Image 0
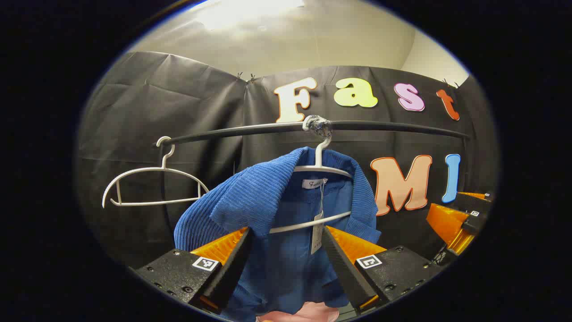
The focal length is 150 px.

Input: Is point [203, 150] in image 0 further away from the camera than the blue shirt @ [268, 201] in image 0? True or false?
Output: True
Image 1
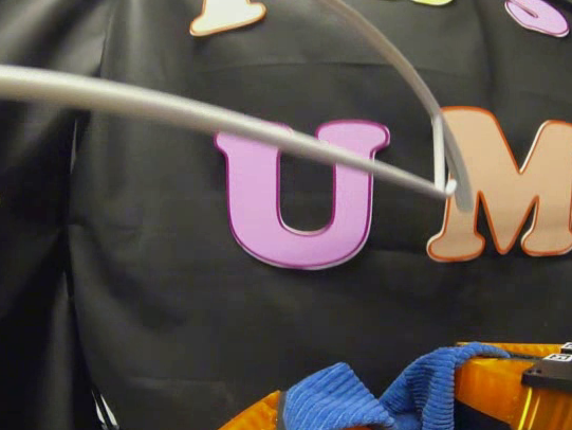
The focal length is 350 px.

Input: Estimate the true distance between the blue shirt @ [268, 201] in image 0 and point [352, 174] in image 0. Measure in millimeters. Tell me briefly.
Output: Approximately 155 mm.
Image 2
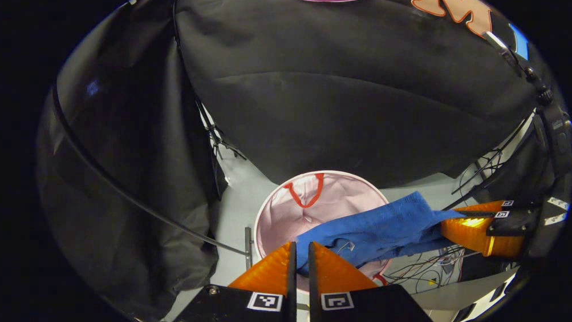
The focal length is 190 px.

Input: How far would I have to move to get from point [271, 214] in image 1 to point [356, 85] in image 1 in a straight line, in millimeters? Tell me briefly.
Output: Close to 303 mm.
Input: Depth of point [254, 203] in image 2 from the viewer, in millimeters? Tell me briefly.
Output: I'd estimate 794 mm.
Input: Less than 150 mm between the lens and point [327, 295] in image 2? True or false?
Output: True
